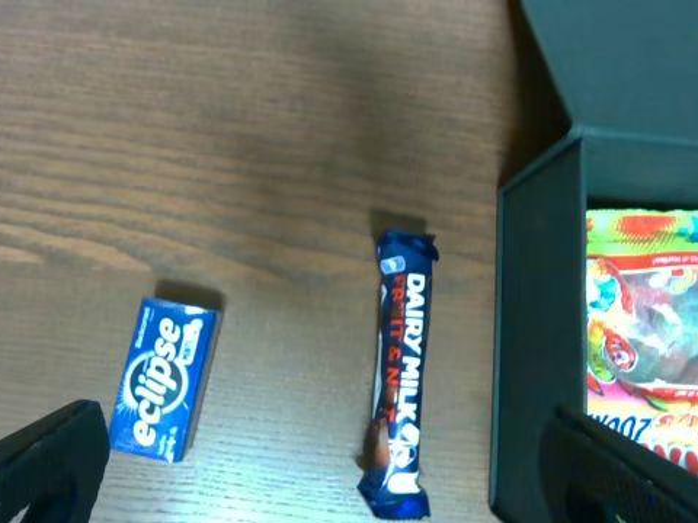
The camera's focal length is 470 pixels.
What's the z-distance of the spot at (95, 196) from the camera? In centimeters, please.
26.3 cm
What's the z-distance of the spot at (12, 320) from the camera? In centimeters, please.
24.8 cm
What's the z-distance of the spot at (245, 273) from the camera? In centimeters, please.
26.5 cm
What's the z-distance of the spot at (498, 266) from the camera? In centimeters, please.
27.8 cm
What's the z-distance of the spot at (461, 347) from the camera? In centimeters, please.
27.1 cm
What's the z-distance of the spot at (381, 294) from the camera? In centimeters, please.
27.0 cm
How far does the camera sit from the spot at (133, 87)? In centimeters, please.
27.5 cm
